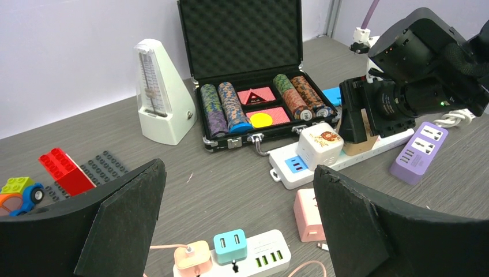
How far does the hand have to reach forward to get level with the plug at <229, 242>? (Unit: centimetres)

2.0 centimetres

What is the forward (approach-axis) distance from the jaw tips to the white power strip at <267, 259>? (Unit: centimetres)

1.0 centimetres

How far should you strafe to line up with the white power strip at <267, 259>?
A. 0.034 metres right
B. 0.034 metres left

A

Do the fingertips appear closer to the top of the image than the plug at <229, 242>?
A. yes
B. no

A

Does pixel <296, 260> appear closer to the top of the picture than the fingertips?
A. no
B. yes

A

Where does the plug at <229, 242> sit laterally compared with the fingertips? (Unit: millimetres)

15 millimetres left

